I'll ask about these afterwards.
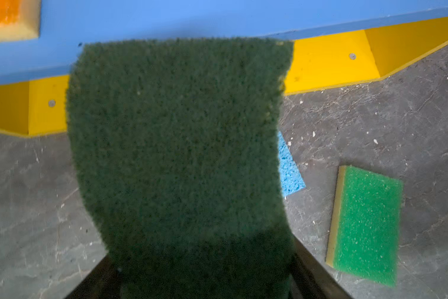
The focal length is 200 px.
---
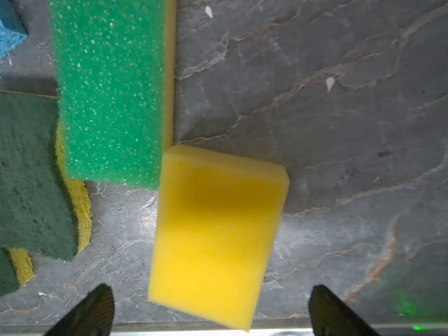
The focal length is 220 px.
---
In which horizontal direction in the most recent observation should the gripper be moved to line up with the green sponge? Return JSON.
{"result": "left"}
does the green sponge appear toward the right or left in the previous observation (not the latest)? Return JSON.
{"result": "right"}
